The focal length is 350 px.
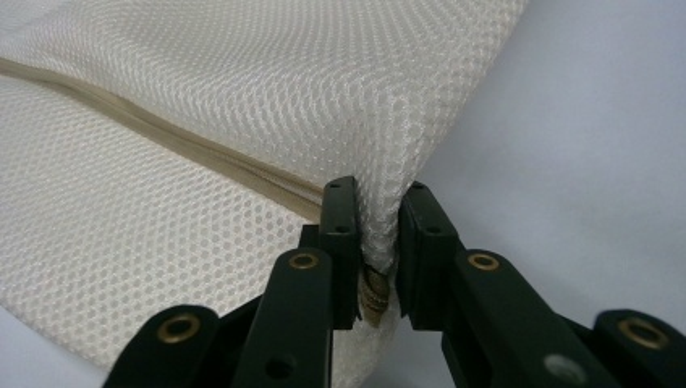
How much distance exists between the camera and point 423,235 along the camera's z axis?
0.074m

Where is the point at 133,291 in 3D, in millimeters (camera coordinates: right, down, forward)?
(-76, 36, 128)

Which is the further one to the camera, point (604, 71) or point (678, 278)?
point (604, 71)

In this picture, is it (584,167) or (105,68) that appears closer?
(584,167)

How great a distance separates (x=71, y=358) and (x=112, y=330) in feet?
0.086

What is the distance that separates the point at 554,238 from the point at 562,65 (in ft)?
0.255

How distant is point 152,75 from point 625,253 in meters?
0.216

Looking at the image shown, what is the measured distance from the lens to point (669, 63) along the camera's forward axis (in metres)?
0.143

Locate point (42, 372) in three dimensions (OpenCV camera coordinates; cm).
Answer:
(-11.6, 6.9, 13.5)

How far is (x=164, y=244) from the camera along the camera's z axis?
0.451 ft

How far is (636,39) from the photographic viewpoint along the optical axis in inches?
5.88

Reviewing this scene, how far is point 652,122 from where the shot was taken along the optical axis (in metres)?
0.136

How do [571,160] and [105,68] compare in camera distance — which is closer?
[571,160]

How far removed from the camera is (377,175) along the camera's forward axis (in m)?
0.100

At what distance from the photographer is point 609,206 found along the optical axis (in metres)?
0.128

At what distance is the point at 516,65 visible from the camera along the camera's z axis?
0.154 m

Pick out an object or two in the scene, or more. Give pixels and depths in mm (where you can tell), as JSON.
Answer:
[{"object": "mesh", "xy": [243, 89]}, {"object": "hem", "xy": [162, 138], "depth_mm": 170}]

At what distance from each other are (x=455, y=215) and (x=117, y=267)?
13.3 cm
